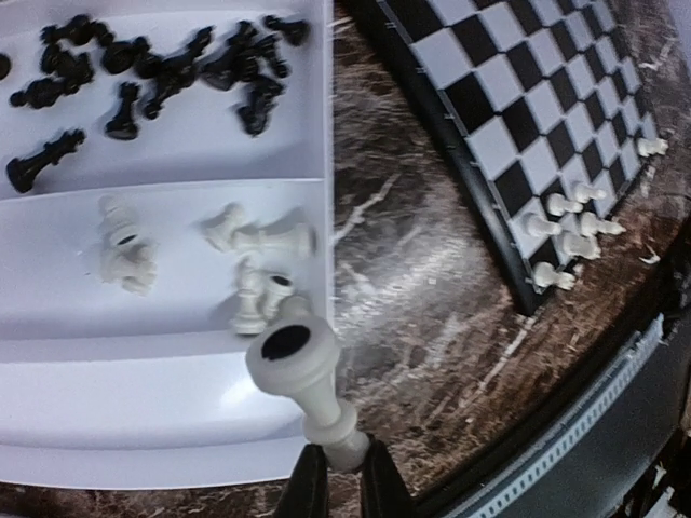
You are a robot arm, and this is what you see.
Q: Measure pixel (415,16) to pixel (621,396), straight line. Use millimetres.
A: Estimated: 477 mm.
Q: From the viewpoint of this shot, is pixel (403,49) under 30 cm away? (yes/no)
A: yes
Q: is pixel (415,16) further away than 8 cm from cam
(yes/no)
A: yes
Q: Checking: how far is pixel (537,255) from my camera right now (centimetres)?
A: Close to 23.8 cm.
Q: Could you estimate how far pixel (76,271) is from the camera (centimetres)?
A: Depth: 16.6 cm.
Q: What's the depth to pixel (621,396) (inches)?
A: It's roughly 13.8 in from the lens.
